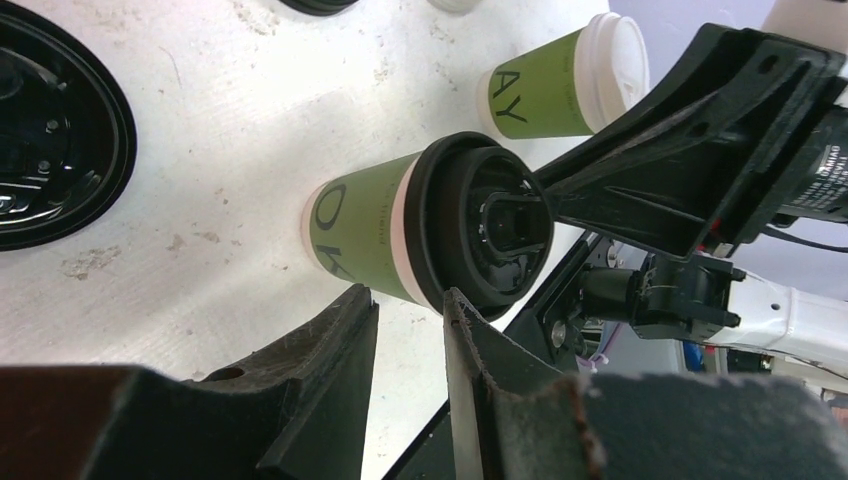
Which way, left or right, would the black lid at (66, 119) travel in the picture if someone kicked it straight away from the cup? Left.
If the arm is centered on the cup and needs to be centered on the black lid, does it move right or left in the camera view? Left.
